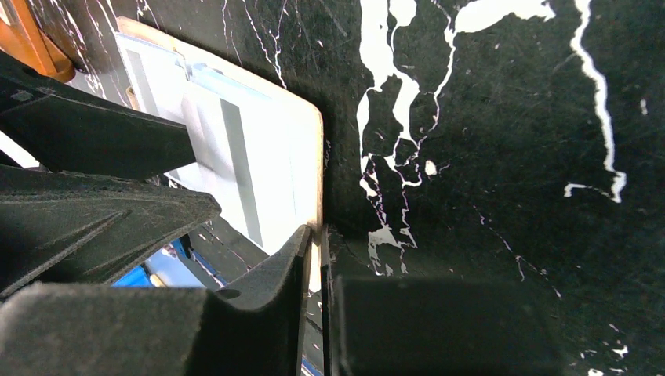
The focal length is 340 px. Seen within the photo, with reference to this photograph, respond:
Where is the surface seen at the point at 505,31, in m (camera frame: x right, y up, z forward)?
(0.036, 0.033, 0.070)

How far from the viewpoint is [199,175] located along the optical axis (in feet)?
0.660

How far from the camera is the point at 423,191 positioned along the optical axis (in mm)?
105

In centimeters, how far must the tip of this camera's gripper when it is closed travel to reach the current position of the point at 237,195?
5.6

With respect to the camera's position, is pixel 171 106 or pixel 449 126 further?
pixel 171 106

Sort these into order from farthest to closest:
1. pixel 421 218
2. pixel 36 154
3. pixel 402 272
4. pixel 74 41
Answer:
1. pixel 74 41
2. pixel 36 154
3. pixel 402 272
4. pixel 421 218

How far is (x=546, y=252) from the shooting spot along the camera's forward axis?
0.087m

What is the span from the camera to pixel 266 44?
12.2cm

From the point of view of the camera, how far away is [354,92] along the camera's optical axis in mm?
105

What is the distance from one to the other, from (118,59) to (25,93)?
11.0 cm

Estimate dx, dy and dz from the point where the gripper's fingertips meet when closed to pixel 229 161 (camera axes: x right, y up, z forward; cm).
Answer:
(-4.4, 3.2, 2.0)

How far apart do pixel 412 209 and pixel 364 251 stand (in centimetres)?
3.8

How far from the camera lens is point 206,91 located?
0.501ft

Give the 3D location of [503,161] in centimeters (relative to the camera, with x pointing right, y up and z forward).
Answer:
(4.2, 0.7, 8.3)

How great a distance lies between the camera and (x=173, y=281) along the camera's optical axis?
0.554 meters

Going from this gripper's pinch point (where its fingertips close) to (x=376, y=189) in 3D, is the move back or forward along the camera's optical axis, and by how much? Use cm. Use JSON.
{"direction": "back", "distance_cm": 3.1}

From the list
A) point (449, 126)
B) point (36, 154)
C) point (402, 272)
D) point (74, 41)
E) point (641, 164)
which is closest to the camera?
point (641, 164)

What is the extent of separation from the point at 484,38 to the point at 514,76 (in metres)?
0.010

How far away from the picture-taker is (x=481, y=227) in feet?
0.318

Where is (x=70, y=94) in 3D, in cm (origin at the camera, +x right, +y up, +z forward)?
(-12.0, 4.5, 15.4)

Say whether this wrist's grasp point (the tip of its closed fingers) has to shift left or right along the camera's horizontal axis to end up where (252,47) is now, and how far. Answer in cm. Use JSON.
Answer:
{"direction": "left", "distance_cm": 2.3}

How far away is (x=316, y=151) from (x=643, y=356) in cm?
10.6

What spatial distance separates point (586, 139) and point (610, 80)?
0.039 ft

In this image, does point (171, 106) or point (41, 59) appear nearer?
point (171, 106)

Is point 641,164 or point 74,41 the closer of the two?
point 641,164

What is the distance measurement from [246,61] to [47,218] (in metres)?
0.093

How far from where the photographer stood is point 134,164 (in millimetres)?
177
